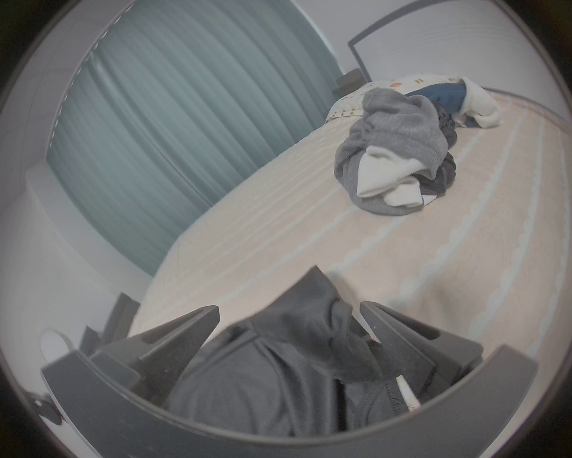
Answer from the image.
The distance of the surface at (172, 178) from the surface at (402, 318) is about 1707 mm.
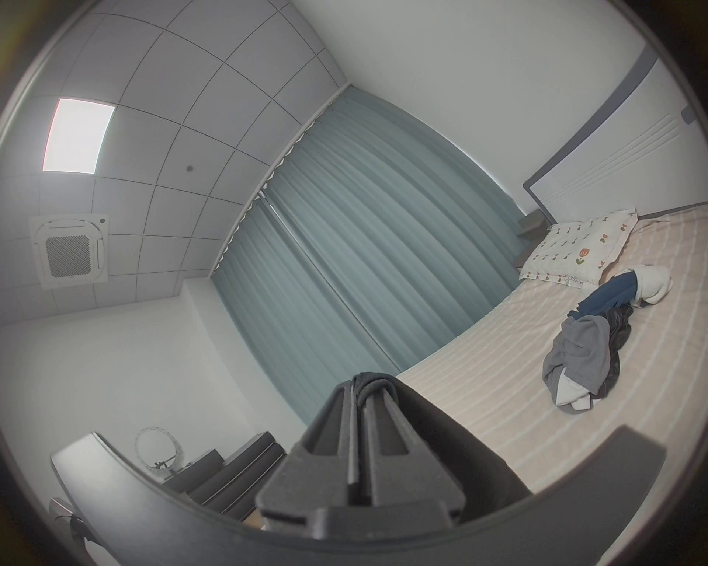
The distance of the surface at (382, 265) from the surface at (266, 184) is about 1773 mm.
